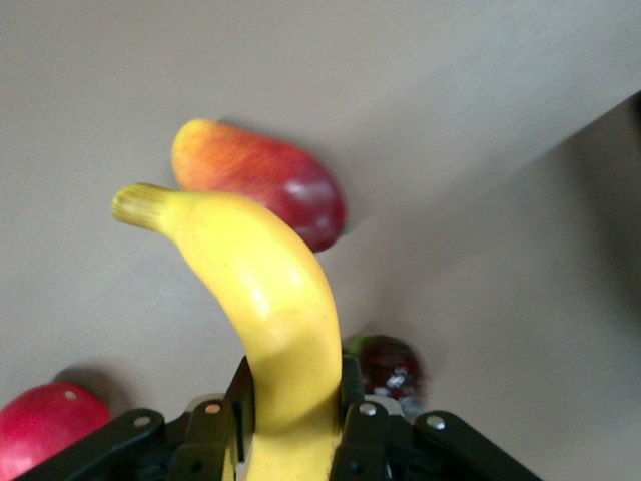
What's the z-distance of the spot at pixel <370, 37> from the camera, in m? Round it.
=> Approx. 0.27 meters.
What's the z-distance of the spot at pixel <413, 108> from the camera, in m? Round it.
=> Approx. 0.27 meters.
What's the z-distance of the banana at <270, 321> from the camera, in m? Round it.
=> Approx. 0.14 meters.
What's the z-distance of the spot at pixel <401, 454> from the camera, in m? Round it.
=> Approx. 0.11 meters.
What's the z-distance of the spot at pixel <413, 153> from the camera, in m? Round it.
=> Approx. 0.28 meters.
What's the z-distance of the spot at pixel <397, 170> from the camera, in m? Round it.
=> Approx. 0.28 meters.
